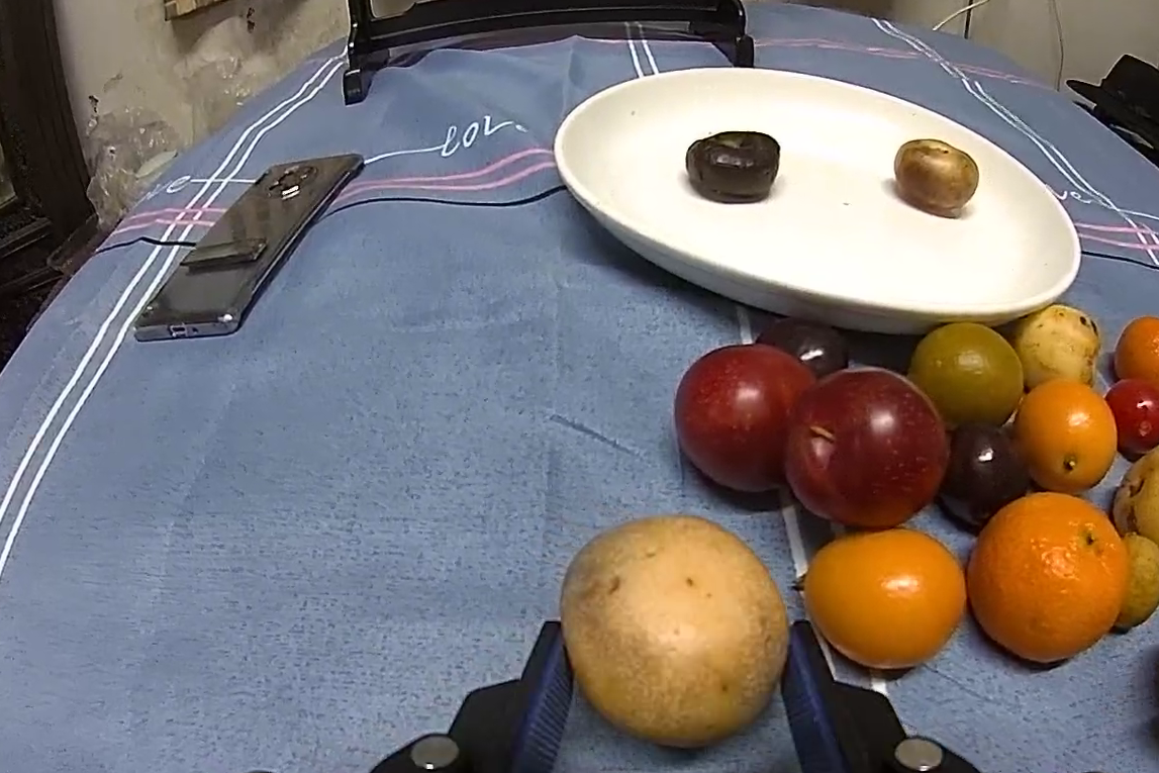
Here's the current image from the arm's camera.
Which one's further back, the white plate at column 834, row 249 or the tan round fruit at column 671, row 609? The white plate
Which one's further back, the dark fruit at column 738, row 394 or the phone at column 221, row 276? The phone
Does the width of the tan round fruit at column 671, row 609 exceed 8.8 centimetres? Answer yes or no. No
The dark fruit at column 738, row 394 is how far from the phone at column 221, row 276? 254 millimetres
